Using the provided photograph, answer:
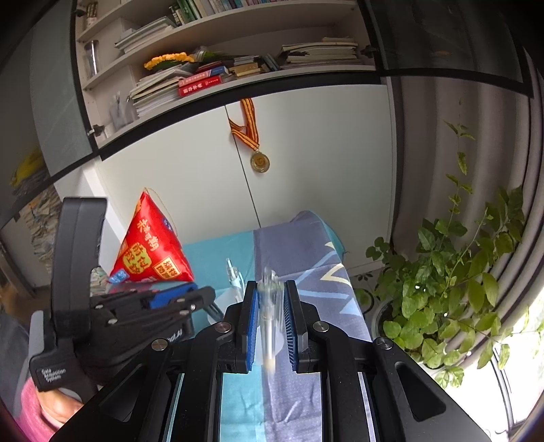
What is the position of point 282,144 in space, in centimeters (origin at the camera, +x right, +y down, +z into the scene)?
(3.6, -26.6, 59.3)

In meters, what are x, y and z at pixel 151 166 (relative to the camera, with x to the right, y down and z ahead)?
(-0.390, -0.219, 0.590)

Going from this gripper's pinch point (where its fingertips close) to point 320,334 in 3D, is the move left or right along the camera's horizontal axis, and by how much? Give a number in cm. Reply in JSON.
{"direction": "right", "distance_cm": 1.9}

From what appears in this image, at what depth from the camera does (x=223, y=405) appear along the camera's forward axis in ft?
0.660

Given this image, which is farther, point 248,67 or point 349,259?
point 349,259

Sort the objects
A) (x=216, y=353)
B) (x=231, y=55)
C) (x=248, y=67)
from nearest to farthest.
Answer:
(x=216, y=353) < (x=248, y=67) < (x=231, y=55)

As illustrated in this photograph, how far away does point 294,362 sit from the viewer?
0.227 ft

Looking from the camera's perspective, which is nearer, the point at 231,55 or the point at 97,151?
the point at 97,151

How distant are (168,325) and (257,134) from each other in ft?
1.876

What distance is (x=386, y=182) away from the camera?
68.1cm

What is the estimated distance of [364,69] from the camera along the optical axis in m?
0.469

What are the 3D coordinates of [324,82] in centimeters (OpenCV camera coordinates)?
(16.6, -45.7, 50.2)

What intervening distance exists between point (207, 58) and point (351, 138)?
582 millimetres

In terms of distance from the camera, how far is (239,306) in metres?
0.098

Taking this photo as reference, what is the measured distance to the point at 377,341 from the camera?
6.7 cm

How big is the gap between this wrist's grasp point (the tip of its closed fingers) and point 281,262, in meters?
0.276

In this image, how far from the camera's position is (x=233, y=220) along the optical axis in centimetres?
73.1

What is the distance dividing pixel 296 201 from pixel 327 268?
0.387m

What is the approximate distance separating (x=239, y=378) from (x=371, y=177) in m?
0.713

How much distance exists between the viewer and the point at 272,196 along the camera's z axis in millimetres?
691

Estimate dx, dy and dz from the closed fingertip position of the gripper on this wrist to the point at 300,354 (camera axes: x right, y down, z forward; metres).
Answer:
(0.010, 0.010, -0.060)

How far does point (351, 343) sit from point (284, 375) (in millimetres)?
214

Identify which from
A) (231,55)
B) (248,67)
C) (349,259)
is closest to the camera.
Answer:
(248,67)

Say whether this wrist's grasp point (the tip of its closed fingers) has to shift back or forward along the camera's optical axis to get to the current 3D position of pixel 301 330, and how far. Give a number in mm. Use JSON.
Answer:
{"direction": "back", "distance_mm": 53}

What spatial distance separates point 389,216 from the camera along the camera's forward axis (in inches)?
30.26

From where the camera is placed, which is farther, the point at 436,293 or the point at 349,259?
the point at 349,259

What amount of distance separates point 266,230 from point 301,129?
0.325 m
